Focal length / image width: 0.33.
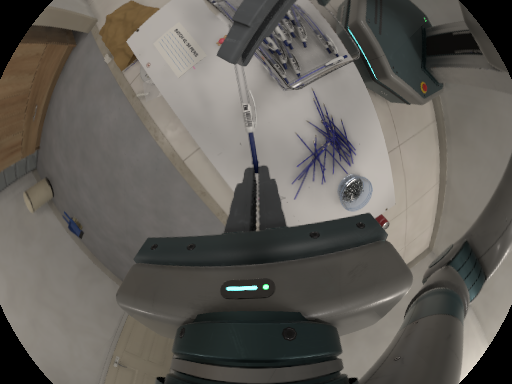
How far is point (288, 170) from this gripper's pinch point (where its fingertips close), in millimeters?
174

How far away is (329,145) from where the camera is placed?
33.6cm

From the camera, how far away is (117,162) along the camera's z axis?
2.474 feet

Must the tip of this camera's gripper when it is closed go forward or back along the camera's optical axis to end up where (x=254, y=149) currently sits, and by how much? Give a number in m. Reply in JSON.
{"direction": "back", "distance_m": 0.021}

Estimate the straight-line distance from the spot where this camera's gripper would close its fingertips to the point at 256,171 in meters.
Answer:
0.010

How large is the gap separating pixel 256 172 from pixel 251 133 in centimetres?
4.7

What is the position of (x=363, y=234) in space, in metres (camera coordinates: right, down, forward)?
(0.048, 0.019, 0.063)

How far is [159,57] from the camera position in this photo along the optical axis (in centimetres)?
24.1

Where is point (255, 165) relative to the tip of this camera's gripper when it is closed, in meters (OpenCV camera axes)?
(-0.003, -0.011, -0.012)

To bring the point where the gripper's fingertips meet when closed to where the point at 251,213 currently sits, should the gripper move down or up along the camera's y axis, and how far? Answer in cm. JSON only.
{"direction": "down", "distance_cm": 3.6}

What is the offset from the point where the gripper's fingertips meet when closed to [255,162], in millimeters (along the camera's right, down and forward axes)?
(-3, -14, -14)

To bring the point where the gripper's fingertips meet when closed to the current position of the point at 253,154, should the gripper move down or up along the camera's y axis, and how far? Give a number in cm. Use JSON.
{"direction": "up", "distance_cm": 2.2}

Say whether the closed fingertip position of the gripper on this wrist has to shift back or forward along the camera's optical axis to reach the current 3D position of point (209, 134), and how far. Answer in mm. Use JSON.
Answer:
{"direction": "forward", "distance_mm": 121}

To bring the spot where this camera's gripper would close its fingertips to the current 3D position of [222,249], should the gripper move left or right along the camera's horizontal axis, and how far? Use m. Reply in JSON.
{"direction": "left", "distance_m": 0.017}

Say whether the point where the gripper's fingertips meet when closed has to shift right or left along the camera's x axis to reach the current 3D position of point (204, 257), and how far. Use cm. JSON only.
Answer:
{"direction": "left", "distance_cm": 2.5}

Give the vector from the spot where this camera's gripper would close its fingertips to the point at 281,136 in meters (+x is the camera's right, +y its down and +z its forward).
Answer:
(0.050, -0.093, 0.123)

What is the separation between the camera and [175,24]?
0.670 ft

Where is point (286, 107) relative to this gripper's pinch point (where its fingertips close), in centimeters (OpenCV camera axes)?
(5.9, -14.8, 9.5)
